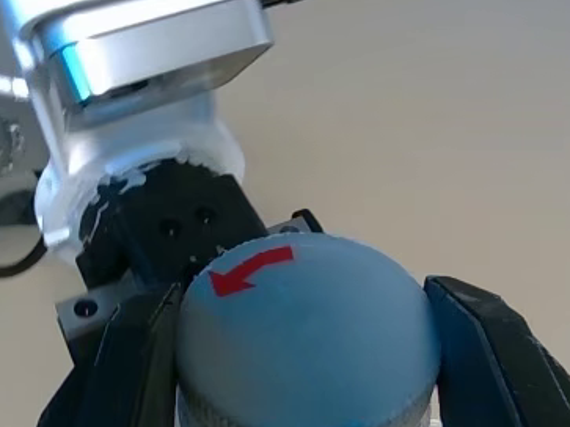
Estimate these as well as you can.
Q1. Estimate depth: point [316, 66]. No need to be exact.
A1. 51 centimeters

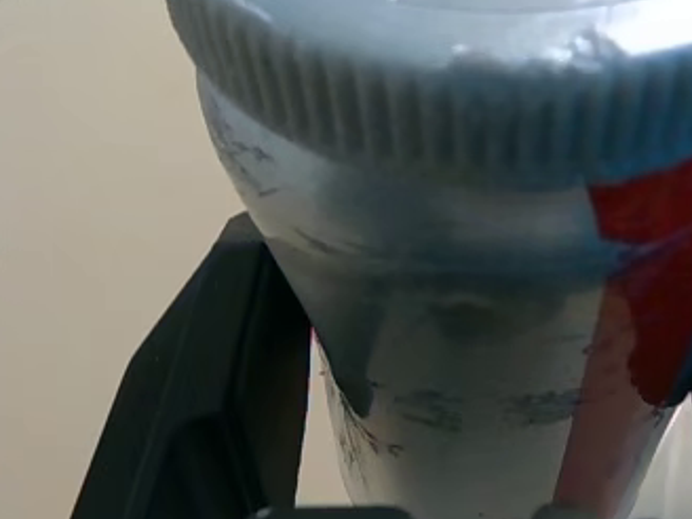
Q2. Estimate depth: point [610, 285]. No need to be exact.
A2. 7 centimeters

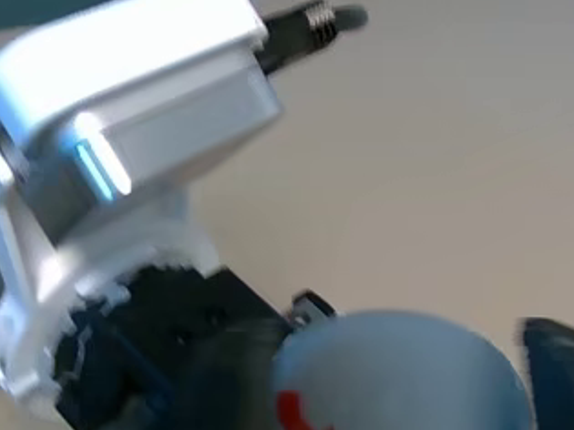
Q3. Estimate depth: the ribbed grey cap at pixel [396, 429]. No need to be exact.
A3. 11 centimeters

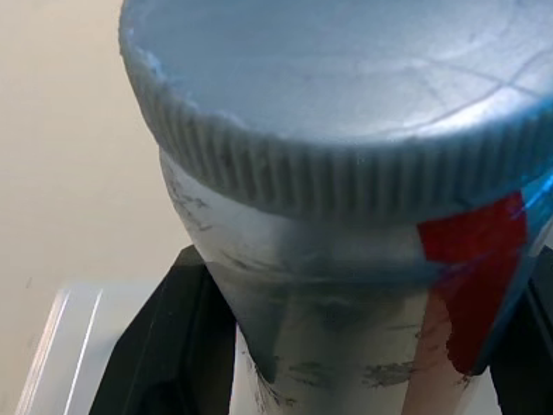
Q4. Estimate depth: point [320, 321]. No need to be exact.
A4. 7 centimeters

